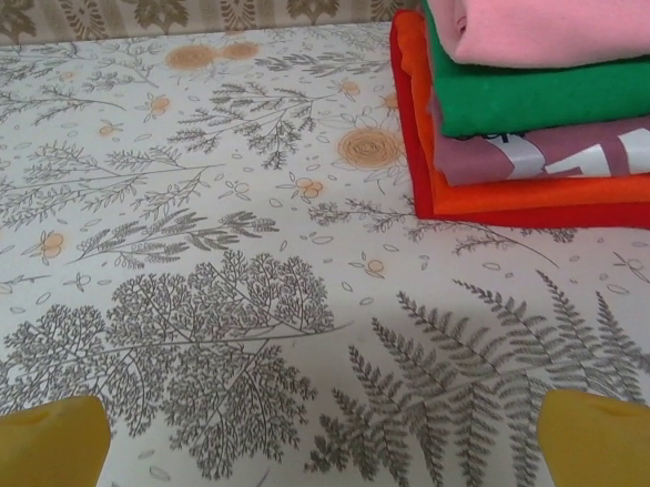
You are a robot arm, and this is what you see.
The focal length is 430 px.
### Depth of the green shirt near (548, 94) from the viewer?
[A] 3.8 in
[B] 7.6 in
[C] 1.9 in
[B]

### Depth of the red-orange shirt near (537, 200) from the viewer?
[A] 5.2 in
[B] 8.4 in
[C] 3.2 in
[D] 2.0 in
[B]

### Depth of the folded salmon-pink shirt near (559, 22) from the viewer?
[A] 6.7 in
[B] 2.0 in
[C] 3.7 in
[A]

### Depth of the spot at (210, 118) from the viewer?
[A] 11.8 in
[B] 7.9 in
[A]

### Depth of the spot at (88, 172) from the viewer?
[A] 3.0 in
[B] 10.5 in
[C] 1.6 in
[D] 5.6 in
[B]

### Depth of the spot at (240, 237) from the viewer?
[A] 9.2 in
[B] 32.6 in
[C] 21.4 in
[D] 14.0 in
[A]

